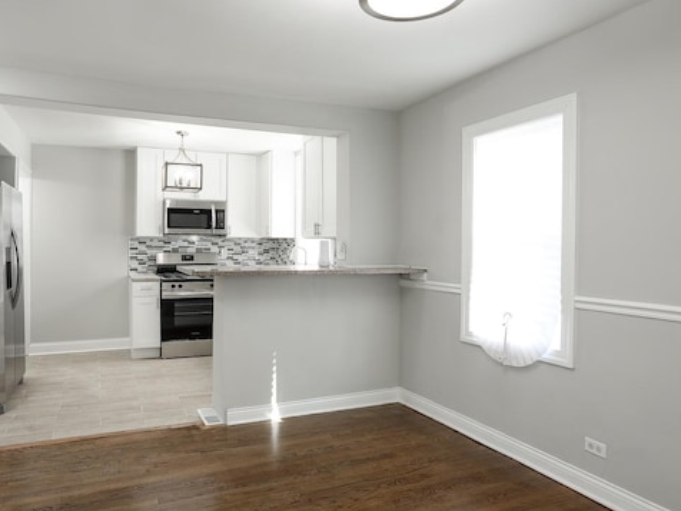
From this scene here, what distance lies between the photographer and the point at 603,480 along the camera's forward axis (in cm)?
272

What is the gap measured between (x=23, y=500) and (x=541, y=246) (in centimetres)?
317

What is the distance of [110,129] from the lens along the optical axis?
16.6ft

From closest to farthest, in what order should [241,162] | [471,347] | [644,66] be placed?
[644,66]
[471,347]
[241,162]

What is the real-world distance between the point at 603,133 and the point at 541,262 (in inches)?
31.1

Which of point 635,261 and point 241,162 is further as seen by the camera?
point 241,162

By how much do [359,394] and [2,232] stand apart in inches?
124

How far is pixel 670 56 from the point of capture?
2449 millimetres

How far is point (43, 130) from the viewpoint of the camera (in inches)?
201

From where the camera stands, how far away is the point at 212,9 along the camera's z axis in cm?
248

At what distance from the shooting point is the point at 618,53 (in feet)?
8.73

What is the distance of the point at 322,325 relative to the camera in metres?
4.08

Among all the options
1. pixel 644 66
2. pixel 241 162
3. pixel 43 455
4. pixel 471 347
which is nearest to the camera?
pixel 644 66

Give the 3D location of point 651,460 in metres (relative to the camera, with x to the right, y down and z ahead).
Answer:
(1.47, 0.97, 2.52)

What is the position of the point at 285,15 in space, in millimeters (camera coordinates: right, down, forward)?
(-288, -1241, 2571)

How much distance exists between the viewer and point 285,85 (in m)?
3.64

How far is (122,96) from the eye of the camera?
3462 millimetres

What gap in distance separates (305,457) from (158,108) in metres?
2.62

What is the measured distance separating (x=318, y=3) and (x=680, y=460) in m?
2.71

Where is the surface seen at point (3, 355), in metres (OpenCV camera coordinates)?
(-2.70, 0.80, 3.86)

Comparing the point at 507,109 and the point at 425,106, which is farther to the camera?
the point at 425,106

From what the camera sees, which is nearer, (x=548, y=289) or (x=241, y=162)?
(x=548, y=289)

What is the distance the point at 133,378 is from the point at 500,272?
12.0 ft
